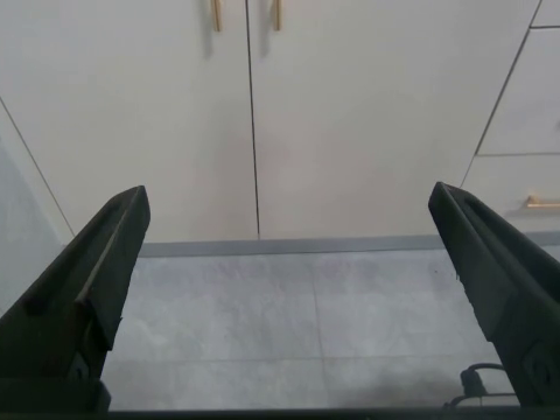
Does the point at (518,54) appear closer to the camera than the point at (137,390) in this picture?
Yes.

the depth at the point at (552,235)? Give it in cm. Roughly is fine. Just the number.
97

How far back from the lens is the point at (487,120)? Give it in cm. Roughly is fine. Just the number.
69

Tell me whether the point at (319,197) is closer to the camera than the point at (180,55).
No.

How far into the scene is the point at (293,264), counting from the camera? Give it in cm. Roughly is fine. Just the number.
98

